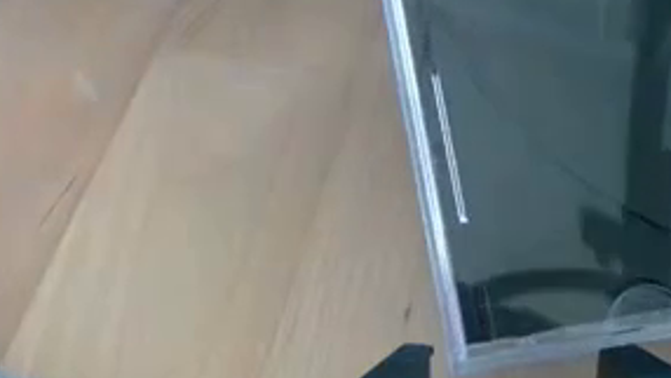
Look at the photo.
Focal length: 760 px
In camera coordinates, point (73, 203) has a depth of 15.3 cm.
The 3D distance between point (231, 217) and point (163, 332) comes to 2.5 cm.
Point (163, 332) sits 13.3 cm from the camera.
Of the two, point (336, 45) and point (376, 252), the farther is point (336, 45).
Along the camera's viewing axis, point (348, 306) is 13.0 cm out.
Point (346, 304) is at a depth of 13.0 cm.
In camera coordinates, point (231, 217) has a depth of 14.5 cm.
